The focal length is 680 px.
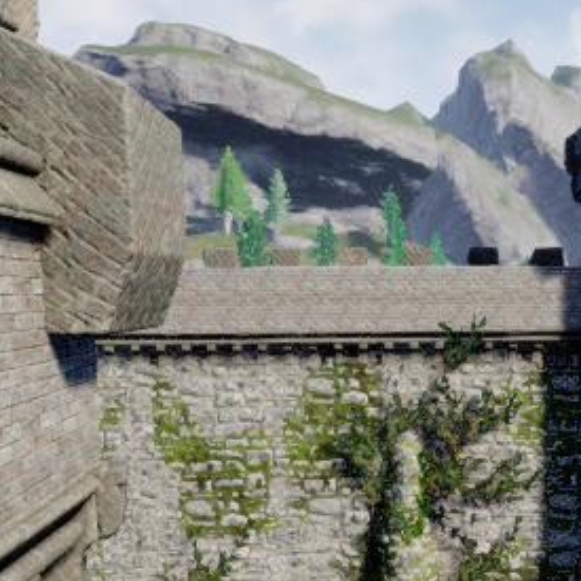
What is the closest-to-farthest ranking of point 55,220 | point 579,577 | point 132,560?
point 55,220
point 579,577
point 132,560

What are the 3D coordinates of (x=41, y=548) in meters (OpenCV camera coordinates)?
(-1.79, 1.93, 5.18)

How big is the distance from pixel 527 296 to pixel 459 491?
8436 mm

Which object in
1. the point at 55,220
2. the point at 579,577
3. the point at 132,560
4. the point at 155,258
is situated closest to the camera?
the point at 55,220

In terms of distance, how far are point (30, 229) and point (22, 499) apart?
1.86 metres

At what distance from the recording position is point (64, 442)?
216 inches

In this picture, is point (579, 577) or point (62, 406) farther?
point (579, 577)

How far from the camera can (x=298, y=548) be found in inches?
1076

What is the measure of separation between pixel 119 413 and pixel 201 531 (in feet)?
19.2

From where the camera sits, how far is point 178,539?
91.8 feet

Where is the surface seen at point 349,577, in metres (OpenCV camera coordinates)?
(2.50, 11.99, 26.97)

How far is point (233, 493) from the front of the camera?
27706 mm

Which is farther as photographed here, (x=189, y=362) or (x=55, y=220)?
(x=189, y=362)

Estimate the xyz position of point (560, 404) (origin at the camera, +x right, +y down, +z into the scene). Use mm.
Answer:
(11109, 4709, 25978)

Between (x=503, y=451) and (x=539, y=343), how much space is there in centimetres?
469

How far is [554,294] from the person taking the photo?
83.9 ft

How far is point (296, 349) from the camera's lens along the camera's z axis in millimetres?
27396

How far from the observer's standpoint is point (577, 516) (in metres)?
25.8

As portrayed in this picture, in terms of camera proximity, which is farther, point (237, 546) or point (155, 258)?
point (237, 546)

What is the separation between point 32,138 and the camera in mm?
5291

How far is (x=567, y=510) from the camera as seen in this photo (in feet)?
85.0

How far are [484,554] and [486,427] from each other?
5.48 m

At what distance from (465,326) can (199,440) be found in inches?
460
